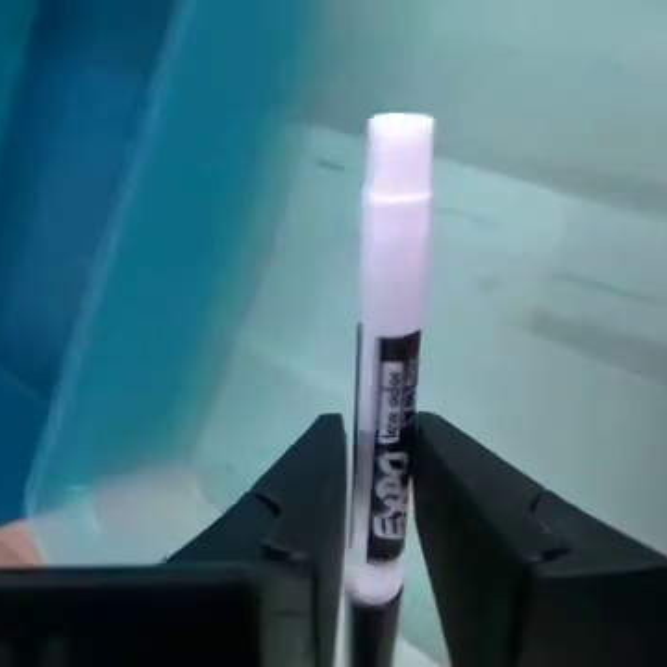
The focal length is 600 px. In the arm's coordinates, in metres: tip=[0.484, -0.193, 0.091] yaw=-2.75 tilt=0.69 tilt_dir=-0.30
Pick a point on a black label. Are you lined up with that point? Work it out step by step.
Black label: pixel (390, 441)
Going straight down, the gripper lands at: (513, 411)
Gap right in the picture ≈ 0.008 m (measured parallel to the ground, though from here the point appears left of the landing spot)
Gap up in the picture ≈ 0.001 m
Picture right, in the arm's axes = (cos(yaw), sin(yaw)) = (cos(-2.75), sin(-2.75)) = (-0.924, -0.382)
Picture up, in the arm's axes = (-sin(yaw), cos(yaw)) = (0.382, -0.924)
Move = gap right · picture right + gap up · picture up = 0.008 · (-0.924, -0.382) + 0.001 · (0.382, -0.924) = (-0.007, -0.004) m
New position = tip + move = (0.484, -0.193) + (-0.007, -0.004) = (0.477, -0.197) m
Length of the move = √((-0.007)² + (-0.004)²) = 0.008 m
Lined up (within 0.02 m)? 0.008 < 0.02, so yes
